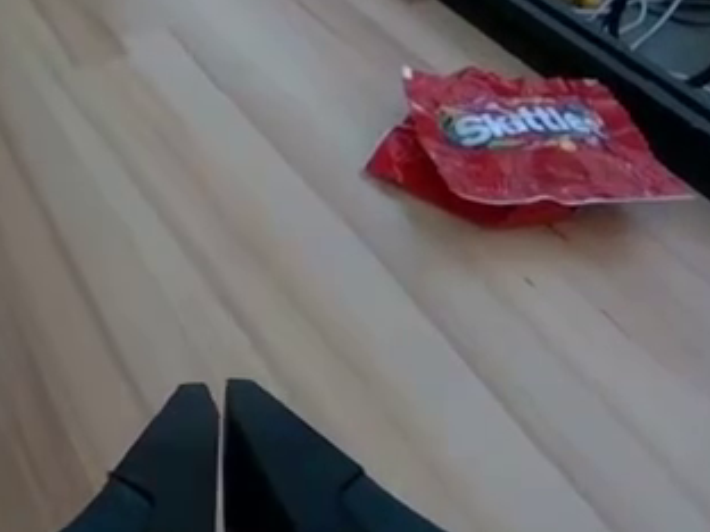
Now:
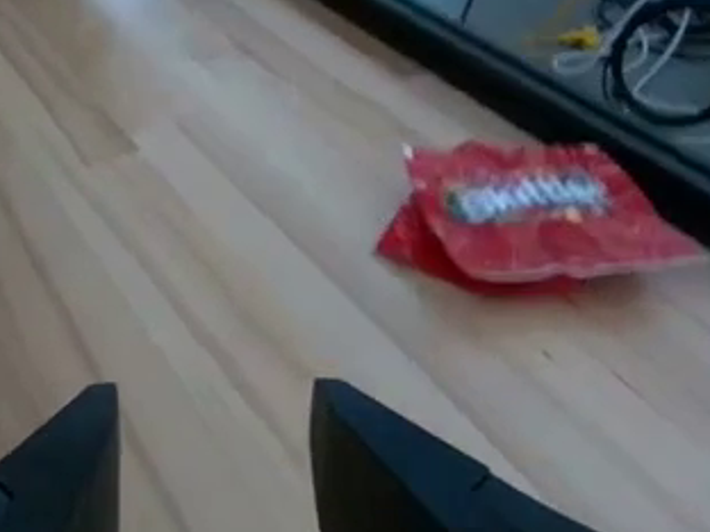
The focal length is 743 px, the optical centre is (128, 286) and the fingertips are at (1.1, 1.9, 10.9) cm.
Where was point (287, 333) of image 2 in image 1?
[275, 248]
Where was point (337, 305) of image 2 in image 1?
[326, 223]
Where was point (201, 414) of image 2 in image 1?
[183, 326]
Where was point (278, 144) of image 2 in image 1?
[276, 58]
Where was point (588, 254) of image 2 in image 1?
[579, 186]
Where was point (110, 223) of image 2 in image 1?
[97, 128]
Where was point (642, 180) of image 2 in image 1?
[639, 118]
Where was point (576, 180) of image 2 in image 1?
[574, 113]
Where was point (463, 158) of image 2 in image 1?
[462, 83]
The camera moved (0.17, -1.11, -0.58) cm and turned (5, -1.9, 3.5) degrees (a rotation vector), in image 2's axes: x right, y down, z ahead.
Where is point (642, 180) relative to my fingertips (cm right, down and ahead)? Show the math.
Match in image 1: (639, 118)
Lens distortion: small, but the shift is too small to rely on once the turn is undone
Depth ≈ 28.8 cm
Right of the camera ≈ 20.2 cm
Down from the camera ≈ -4.1 cm
From the fingertips = (right, down, depth) - fingertips = (20.2, -4.1, 28.8) - (1.1, 1.9, 10.9) = (19.1, -6.0, 17.9) cm
Would closing now pinch that exact spot? no
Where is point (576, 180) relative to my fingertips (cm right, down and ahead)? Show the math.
Match in image 1: (574, 113)
Lens distortion: small, but the shift is too small to rely on once the turn is undone
Depth ≈ 27.7 cm
Right of the camera ≈ 16.9 cm
Down from the camera ≈ -4.0 cm
From the fingertips = (right, down, depth) - fingertips = (16.9, -4.0, 27.7) - (1.1, 1.9, 10.9) = (15.8, -5.9, 16.8) cm
Would closing now pinch that exact spot? no
